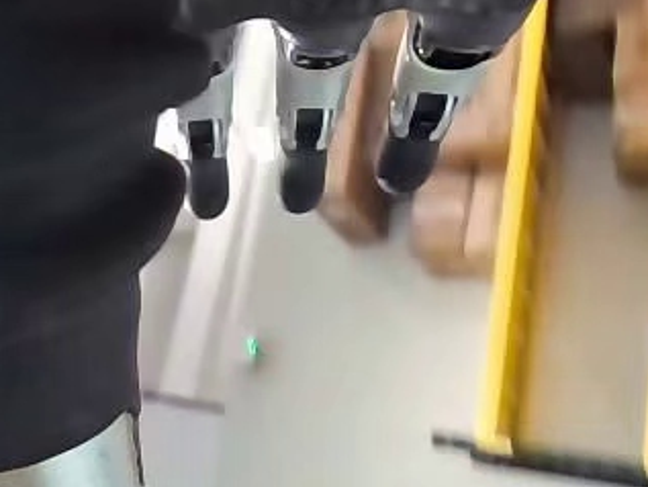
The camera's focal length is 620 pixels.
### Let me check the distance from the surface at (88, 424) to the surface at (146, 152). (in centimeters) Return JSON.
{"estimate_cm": 3.8}

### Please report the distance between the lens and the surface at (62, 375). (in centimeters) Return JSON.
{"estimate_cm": 6.8}

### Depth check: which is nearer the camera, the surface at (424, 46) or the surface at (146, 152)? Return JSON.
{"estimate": "surface at (146, 152)"}

